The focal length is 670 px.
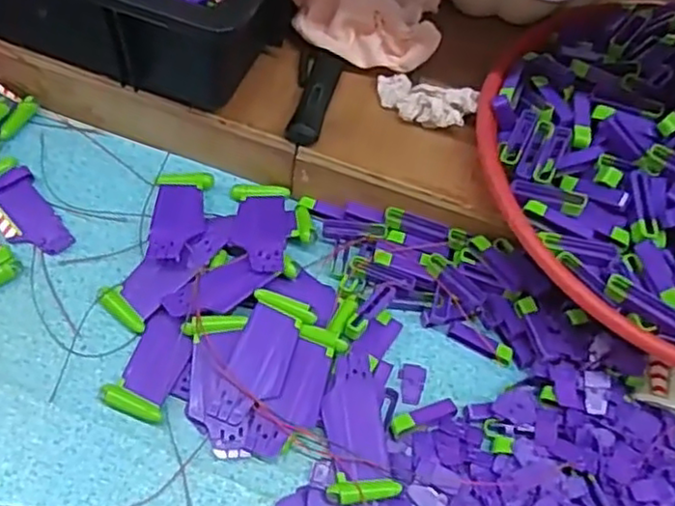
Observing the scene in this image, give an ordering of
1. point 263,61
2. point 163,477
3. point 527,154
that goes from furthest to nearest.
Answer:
point 263,61 > point 527,154 > point 163,477

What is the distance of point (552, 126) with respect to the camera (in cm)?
45.3

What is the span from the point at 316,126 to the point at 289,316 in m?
0.13

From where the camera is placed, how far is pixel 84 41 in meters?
0.44

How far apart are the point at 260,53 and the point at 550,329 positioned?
28.5cm

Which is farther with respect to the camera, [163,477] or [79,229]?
[79,229]

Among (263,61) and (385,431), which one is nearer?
(385,431)

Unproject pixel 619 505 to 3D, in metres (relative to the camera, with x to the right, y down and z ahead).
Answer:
(0.167, 0.151, 0.408)

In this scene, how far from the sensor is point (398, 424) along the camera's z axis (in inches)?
16.34

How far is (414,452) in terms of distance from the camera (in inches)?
16.52

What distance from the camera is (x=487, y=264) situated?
46.1 cm

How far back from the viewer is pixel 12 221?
46.6cm

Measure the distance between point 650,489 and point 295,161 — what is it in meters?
0.31

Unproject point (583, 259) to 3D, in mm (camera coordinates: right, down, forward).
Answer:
(148, 4, 416)

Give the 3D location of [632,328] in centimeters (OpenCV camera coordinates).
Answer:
(17.0, 4.4, 39.6)

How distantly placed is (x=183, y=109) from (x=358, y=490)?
0.28 metres

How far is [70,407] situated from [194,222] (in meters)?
0.15

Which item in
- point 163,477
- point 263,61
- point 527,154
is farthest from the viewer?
point 263,61

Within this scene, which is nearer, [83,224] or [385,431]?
[385,431]

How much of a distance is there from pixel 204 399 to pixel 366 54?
271 mm

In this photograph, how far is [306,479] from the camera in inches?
16.00

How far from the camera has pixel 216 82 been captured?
0.46m

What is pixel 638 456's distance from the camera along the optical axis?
0.42 meters
